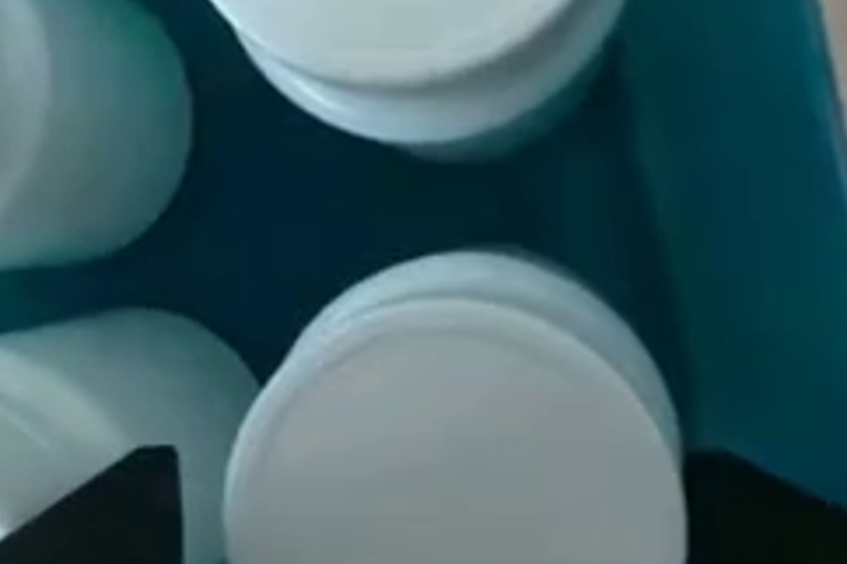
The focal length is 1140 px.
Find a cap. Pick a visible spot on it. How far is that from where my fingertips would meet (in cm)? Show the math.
Where the fingertips would meet: at (437, 500), depth ≈ 11.0 cm
Cap: at (449, 499), depth ≈ 8.5 cm
Forward = object depth - fingertip depth = 8.5 - 11.0 = -2.5 cm
Right of the fingertips ≈ -0.1 cm
Down from the fingertips ≈ -0.4 cm
Distance = √(forward² + right² + down²) = √((-2.5)² + (-0.1)² + (-0.4)²) = 2.5 cm
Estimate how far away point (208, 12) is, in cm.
15.8
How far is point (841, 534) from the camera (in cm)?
8.4
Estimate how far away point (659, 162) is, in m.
0.150
